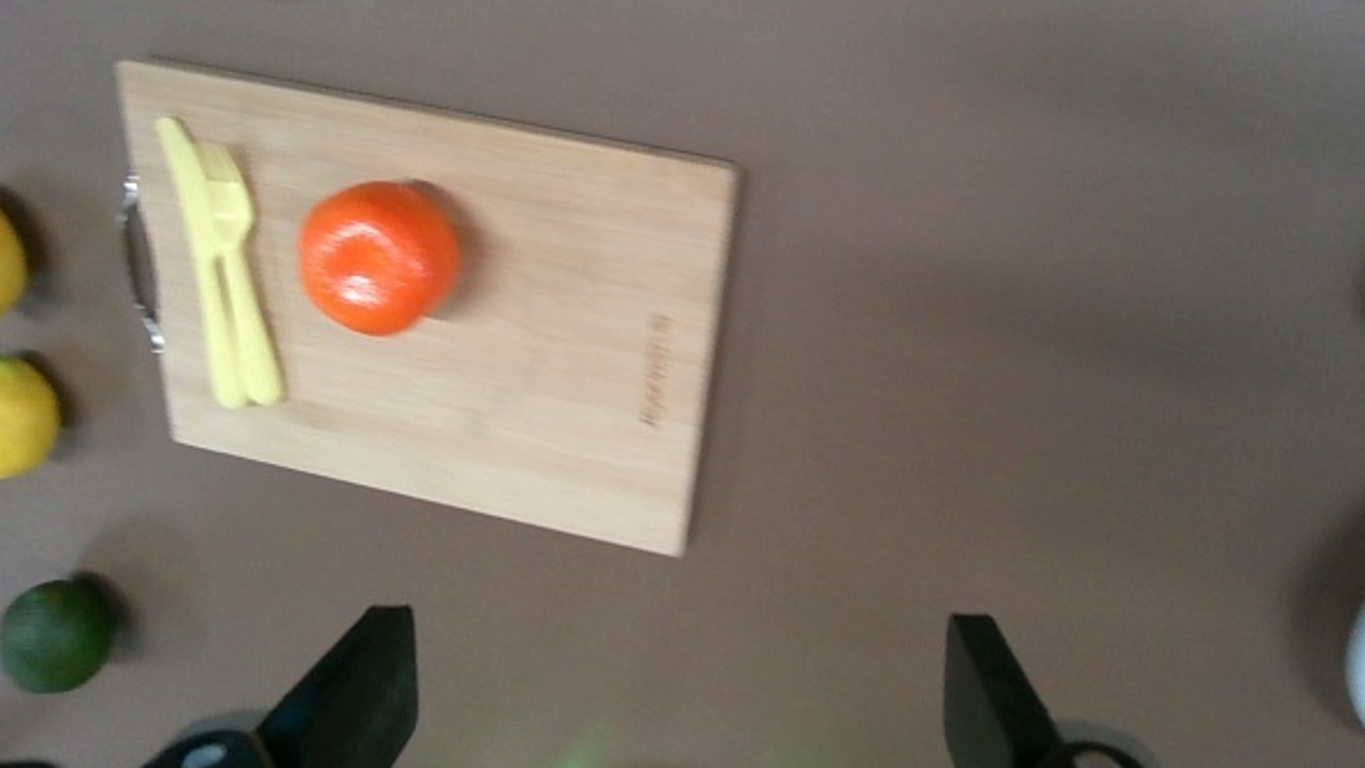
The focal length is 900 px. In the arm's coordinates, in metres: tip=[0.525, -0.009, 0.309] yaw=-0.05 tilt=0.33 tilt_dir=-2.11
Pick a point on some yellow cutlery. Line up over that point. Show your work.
Yellow cutlery: pixel (230, 261)
Going straight down, the gripper lands at: (816, 215)
Error right in the picture: about -0.323 m
Error up in the picture: about -0.029 m
Picture right, in the arm's axes = (cos(yaw), sin(yaw)) = (cos(-0.05), sin(-0.05)) = (0.999, -0.050)
Picture up, in the arm's axes = (-sin(yaw), cos(yaw)) = (0.050, 0.999)
Move = error right * picture right + error up * picture up = -0.323 * (0.999, -0.050) + (-0.029) * (0.050, 0.999) = (-0.324, -0.013) m
New position = tip + move = (0.525, -0.009) + (-0.324, -0.013) = (0.201, -0.022) m
Distance to move = sqrt((-0.324)^2 + (-0.013)^2) = 0.324 m
Already lined up (within 0.02 m)? 0.324 >= 0.02, so no
